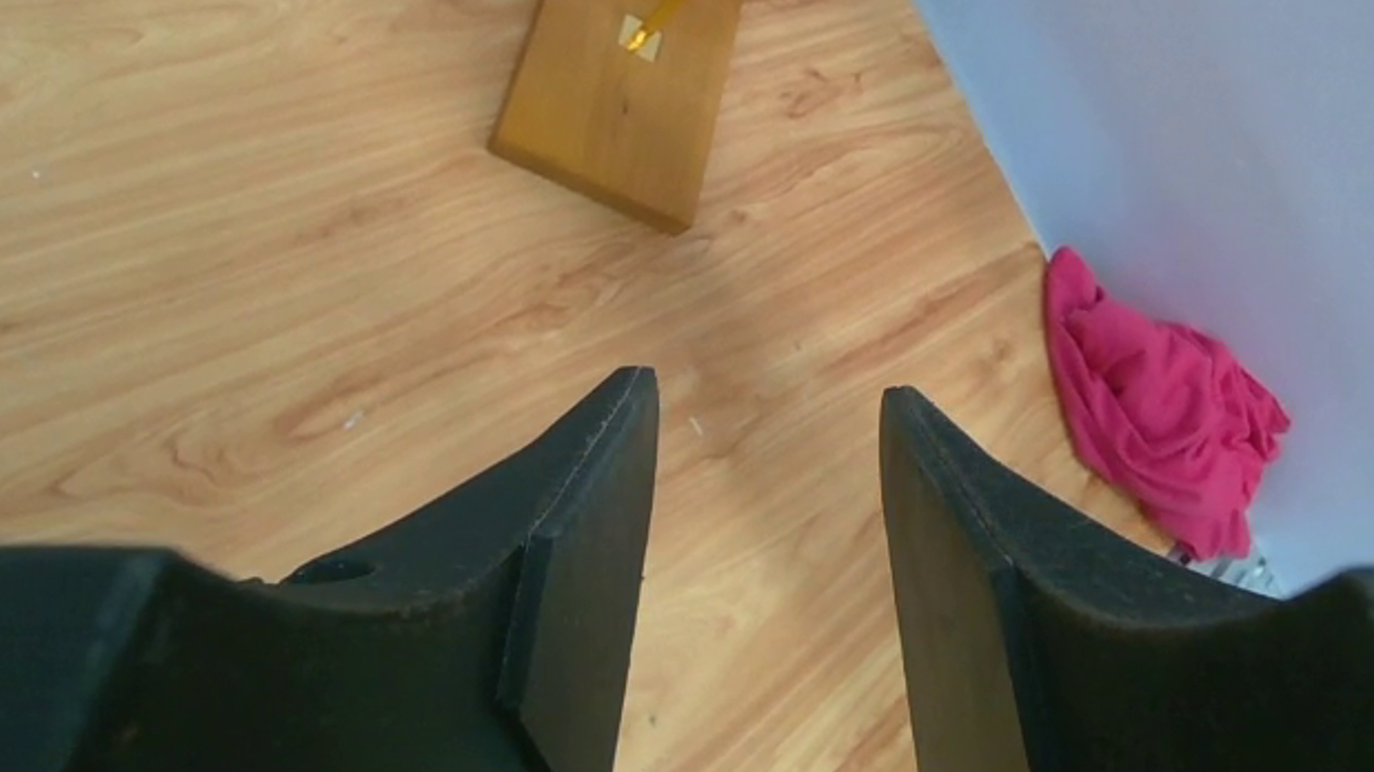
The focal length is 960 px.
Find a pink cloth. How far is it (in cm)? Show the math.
Pixel: (1173, 420)
Endpoints: (1047, 313), (1255, 489)
Size in pixels = sqrt((1255 - 1047)^2 + (489 - 313)^2) = 272 px
Actual size: about 21.1 cm
Distance from the camera = focal length * actual size / size in pixels = 960 * 21.1 / 272 = 74.5 cm
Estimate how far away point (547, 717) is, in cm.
8.0
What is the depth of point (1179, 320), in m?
0.783
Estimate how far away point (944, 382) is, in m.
0.653
